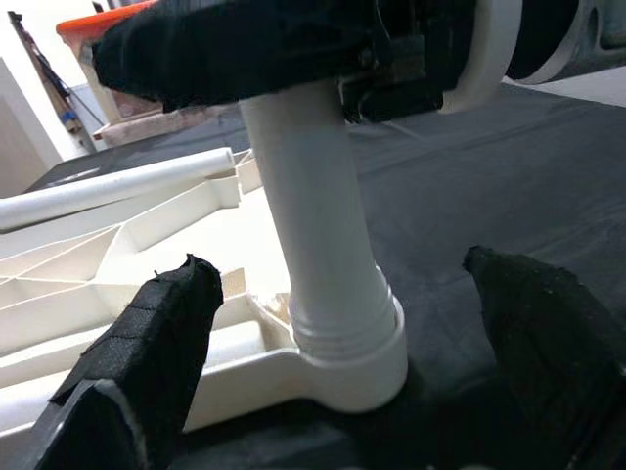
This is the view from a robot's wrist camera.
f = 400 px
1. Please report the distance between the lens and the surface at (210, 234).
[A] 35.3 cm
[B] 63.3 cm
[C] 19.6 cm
[A]
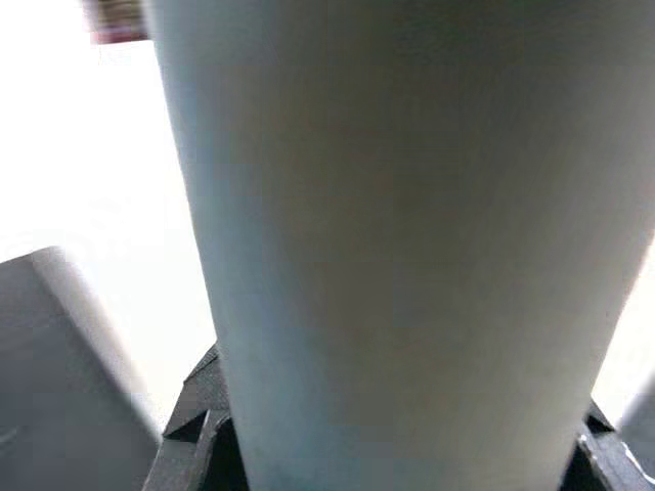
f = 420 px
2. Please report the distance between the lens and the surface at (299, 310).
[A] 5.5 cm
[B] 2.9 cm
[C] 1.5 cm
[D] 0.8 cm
[A]
